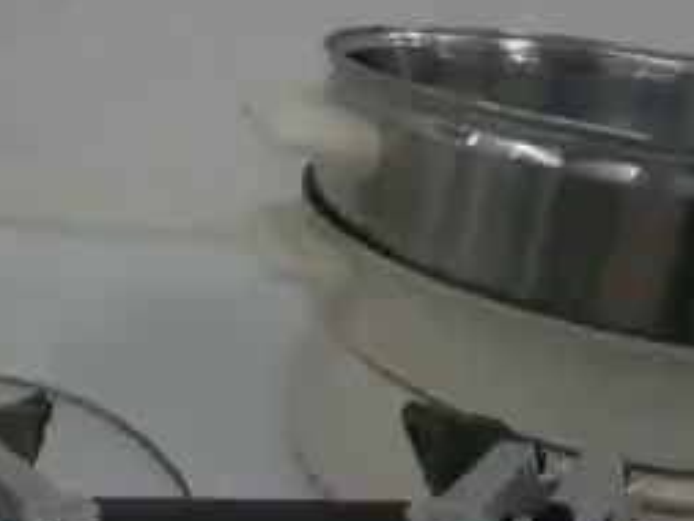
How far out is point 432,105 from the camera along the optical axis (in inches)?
13.88

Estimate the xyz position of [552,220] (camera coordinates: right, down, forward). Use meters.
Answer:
(0.071, -0.015, 0.340)

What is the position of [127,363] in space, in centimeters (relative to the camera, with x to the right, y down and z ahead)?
(-14.1, 6.6, 57.2)

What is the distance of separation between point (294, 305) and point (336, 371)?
235 millimetres

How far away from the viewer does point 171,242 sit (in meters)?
0.758

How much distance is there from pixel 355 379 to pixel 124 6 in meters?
0.397

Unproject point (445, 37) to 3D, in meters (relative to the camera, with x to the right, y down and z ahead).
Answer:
(0.057, -0.133, 0.547)

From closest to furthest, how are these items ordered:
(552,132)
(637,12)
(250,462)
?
(552,132)
(250,462)
(637,12)

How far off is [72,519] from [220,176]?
0.645 meters

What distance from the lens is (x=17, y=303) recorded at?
62.0 centimetres

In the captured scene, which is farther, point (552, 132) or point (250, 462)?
point (250, 462)

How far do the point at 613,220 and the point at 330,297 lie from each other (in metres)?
0.142

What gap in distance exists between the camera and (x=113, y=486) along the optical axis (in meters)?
0.458

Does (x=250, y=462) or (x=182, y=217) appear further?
(x=182, y=217)

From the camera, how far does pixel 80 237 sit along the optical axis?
743 mm

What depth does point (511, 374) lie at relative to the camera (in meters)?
0.374

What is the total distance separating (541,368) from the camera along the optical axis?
0.367 metres

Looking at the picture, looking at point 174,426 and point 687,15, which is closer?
point 174,426

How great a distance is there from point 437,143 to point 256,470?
228 millimetres

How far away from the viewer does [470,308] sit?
1.206 feet

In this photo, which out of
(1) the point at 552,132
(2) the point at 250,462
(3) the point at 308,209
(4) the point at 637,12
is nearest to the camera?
(1) the point at 552,132

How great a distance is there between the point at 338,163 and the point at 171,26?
0.363 m

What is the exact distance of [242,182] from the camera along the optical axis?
76.2cm
